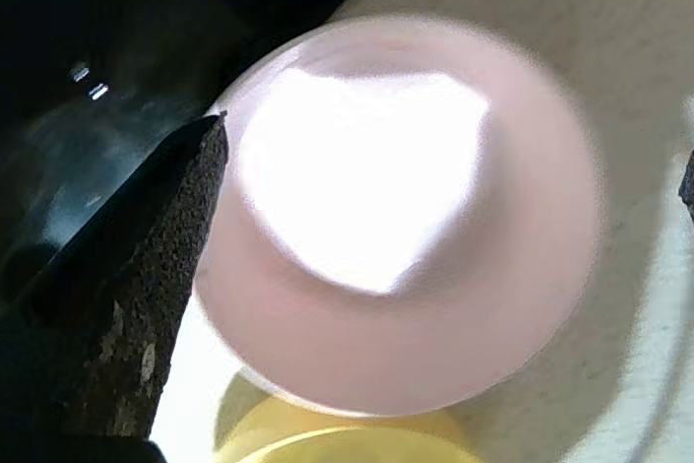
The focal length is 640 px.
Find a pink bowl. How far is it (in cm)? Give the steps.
Position in the image: (456, 327)
Opposite edges: (381, 414), (426, 18)
Size in pixels = sqrt((426 - 381)^2 + (414 - 18)^2) = 399 px
Physical size: about 12.6 cm
Depth = focal length * physical size / size in pixels = 640 * 12.6 / 399 = 20.2 cm
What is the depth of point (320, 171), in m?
0.215
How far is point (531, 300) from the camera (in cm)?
21.3
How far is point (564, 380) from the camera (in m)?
0.264
